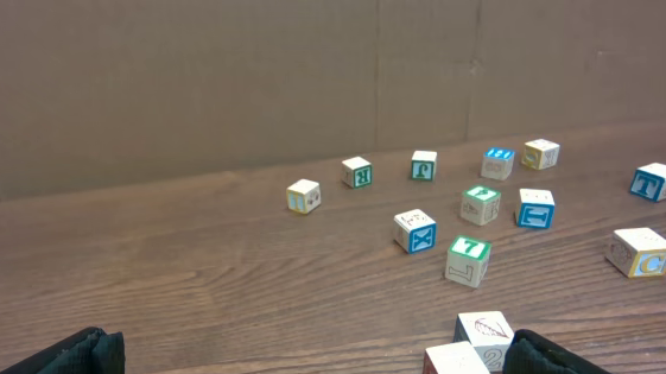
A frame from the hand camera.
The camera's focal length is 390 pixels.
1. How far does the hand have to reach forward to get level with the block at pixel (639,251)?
20.0 cm
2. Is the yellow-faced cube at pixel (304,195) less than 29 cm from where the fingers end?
nope
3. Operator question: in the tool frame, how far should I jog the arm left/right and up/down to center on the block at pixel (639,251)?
right: 28.0 cm / down: 9.3 cm
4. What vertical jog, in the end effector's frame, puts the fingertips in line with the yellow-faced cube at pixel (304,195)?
down: 11.0 cm
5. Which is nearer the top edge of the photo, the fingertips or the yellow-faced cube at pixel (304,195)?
the yellow-faced cube at pixel (304,195)
